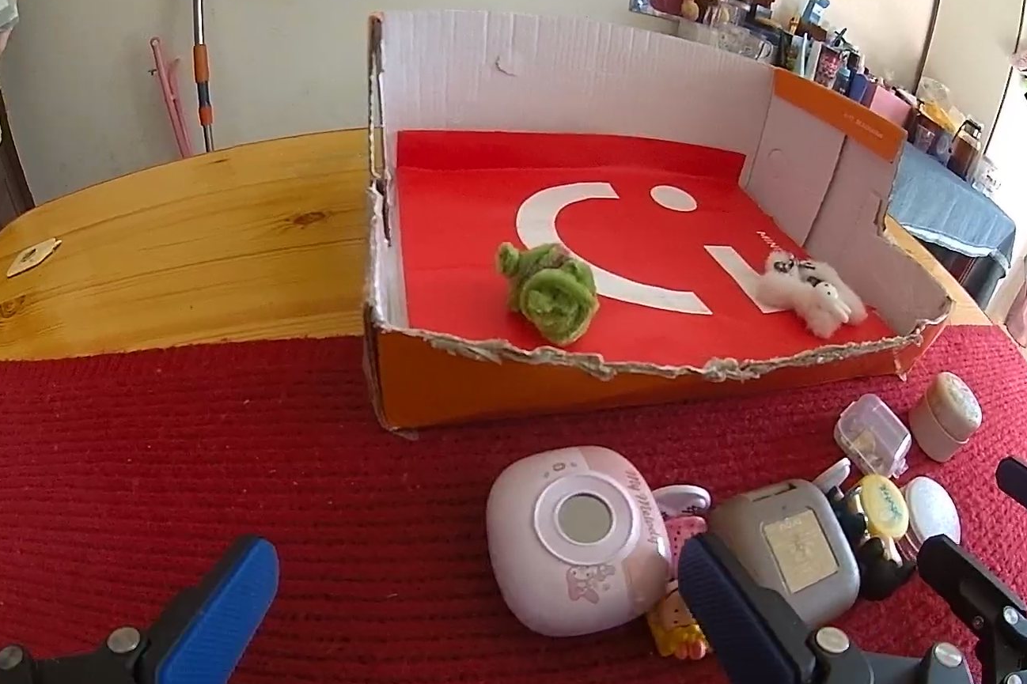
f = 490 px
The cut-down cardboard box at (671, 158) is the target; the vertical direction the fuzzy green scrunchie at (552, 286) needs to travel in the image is up.
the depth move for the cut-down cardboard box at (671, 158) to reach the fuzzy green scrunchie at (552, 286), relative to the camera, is closer
